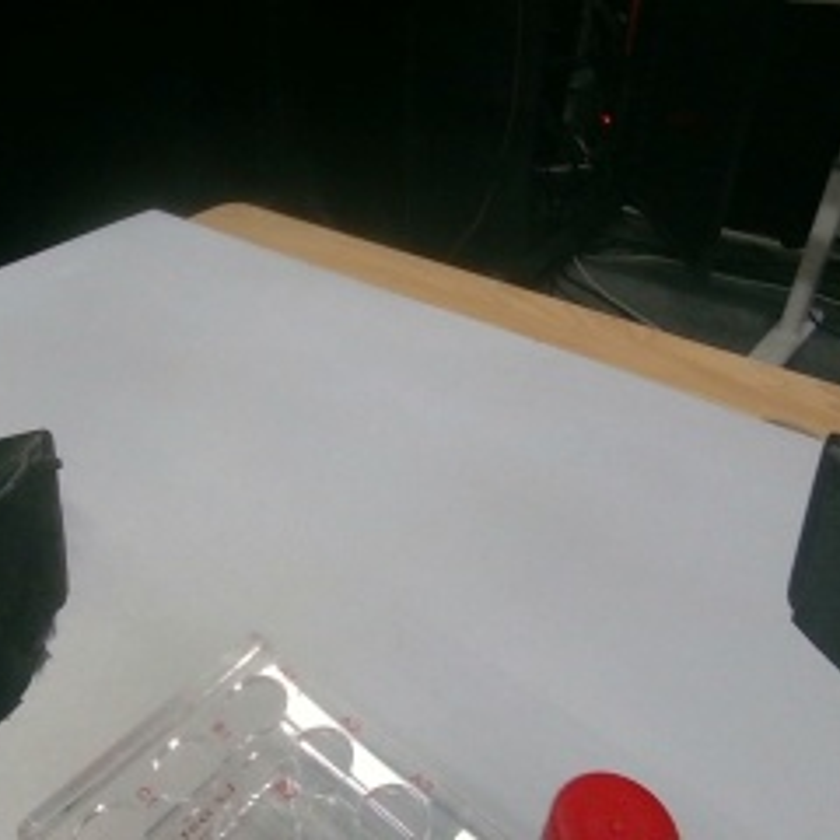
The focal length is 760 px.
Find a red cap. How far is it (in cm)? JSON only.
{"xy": [610, 806], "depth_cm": 12.5}
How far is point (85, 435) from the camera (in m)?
0.43
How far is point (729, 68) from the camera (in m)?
1.50
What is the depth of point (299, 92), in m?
1.66
